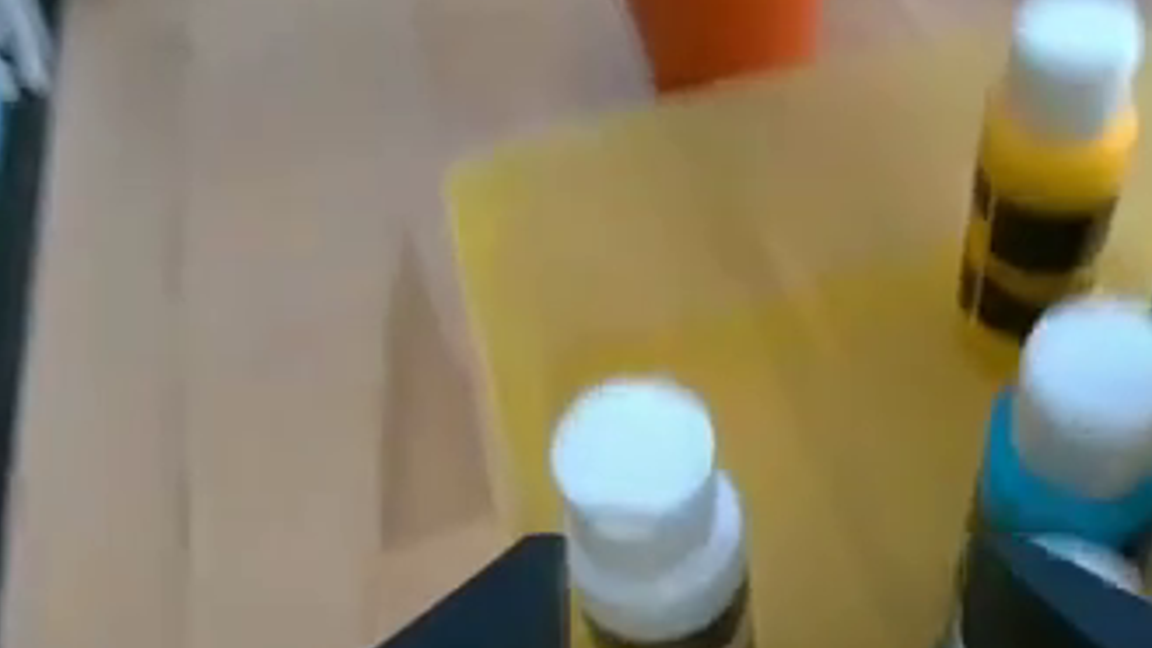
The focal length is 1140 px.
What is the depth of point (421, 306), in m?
0.349
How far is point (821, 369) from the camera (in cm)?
31.6
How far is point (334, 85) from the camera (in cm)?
42.1
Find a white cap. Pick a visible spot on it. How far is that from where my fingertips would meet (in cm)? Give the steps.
Where the fingertips would meet: pixel (787, 570), depth ~ 10.9 cm
White cap: pixel (1111, 376), depth ~ 18.4 cm
Forward = object depth - fingertip depth = 18.4 - 10.9 = 7.5 cm
Right of the fingertips ~ 6.0 cm
Down from the fingertips ~ -1.9 cm
Total distance = sqrt(forward**2 + right**2 + down**2) = sqrt(7.5**2 + 6.0**2 + (-1.9)**2) = 9.8 cm
